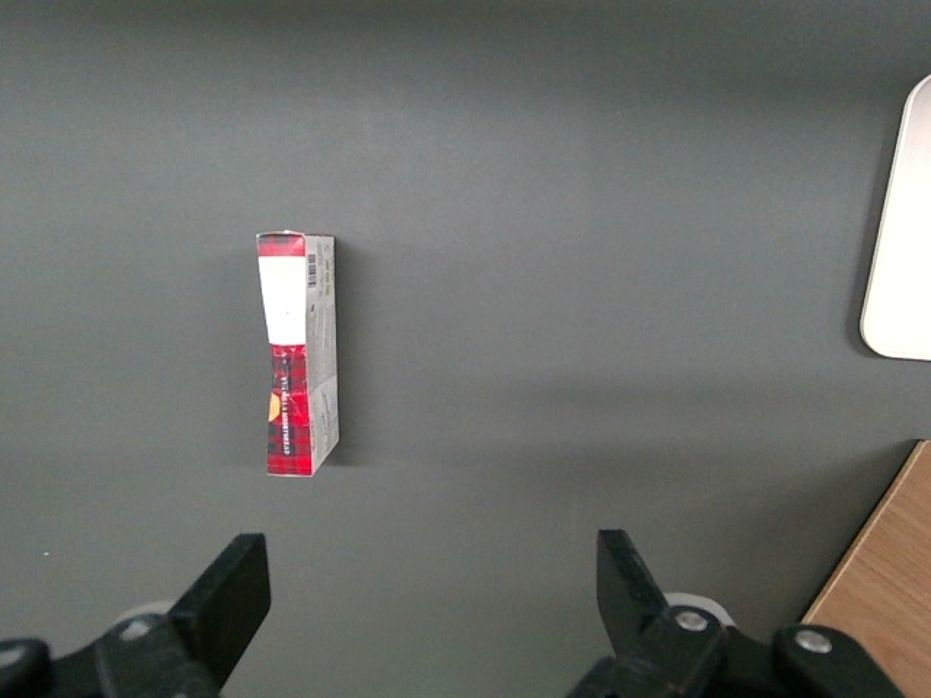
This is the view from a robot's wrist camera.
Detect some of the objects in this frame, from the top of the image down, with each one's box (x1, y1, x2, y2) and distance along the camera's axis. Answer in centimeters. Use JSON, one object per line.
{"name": "red and white box", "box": [257, 230, 339, 476], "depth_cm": 44.2}
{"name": "brown wooden board", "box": [803, 441, 931, 698], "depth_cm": 52.9}

